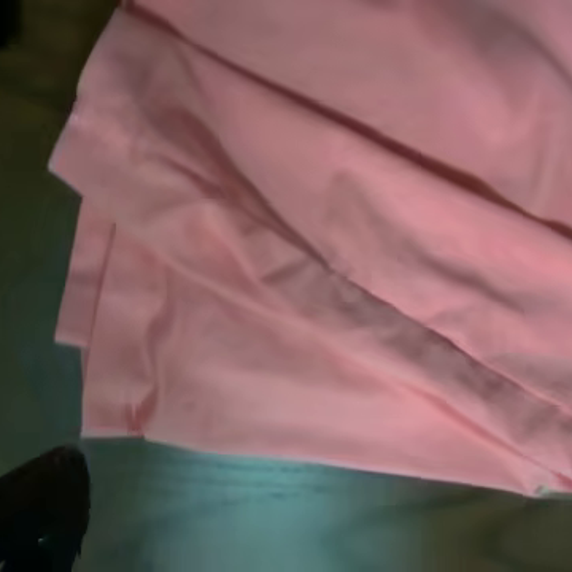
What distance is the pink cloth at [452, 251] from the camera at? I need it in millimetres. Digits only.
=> 238
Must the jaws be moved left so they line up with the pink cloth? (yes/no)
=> no
